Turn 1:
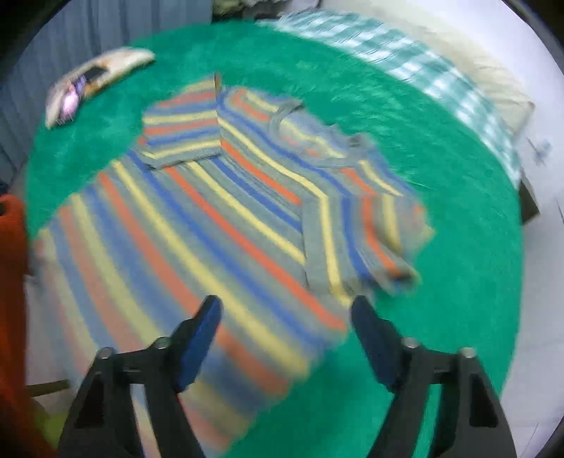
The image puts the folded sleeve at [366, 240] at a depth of 24.6 cm.
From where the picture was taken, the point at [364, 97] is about 42.0 cm away.
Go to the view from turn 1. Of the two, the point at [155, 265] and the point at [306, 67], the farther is the point at [306, 67].
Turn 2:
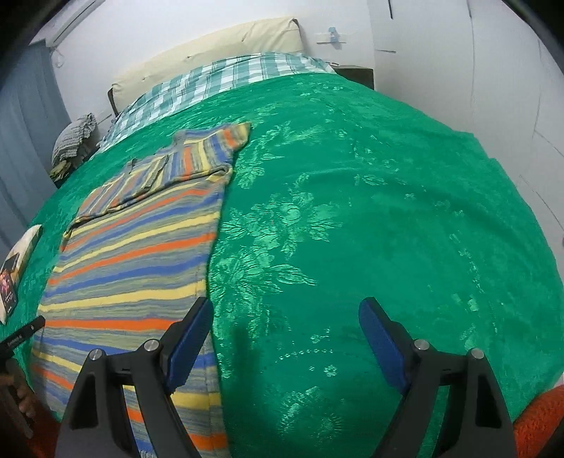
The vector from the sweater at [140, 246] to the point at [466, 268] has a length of 31.0 cm.
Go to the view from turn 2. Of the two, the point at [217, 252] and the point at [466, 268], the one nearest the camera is the point at [466, 268].
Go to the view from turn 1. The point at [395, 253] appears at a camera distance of 24.7 cm.
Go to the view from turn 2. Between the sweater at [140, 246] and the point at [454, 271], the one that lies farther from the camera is the sweater at [140, 246].
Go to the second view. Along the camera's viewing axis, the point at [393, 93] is 128.8 cm out.
